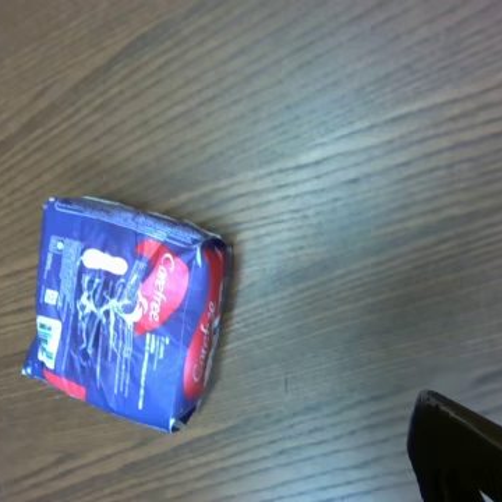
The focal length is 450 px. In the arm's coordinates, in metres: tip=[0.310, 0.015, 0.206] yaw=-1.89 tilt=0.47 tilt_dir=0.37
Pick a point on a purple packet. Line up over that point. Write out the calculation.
Purple packet: at (134, 265)
Where the gripper would land: (291, 279)
Error right in the picture ~ -0.086 m
Error up in the picture ~ 0.012 m
Picture right, in the arm's axes = (cos(yaw), sin(yaw)) = (cos(-1.89), sin(-1.89)) = (-0.314, -0.949)
Picture up, in the arm's axes = (-sin(yaw), cos(yaw)) = (0.949, -0.314)
Move = error right * picture right + error up * picture up = -0.086 * (-0.314, -0.949) + 0.012 * (0.949, -0.314) = (0.038, 0.078) m
New position = tip + move = (0.310, 0.015) + (0.038, 0.078) = (0.348, 0.093) m
Length of the move = sqrt(0.038**2 + 0.078**2) = 0.087 m
Lined up before moving (within 0.02 m)? 0.087 >= 0.02, so no
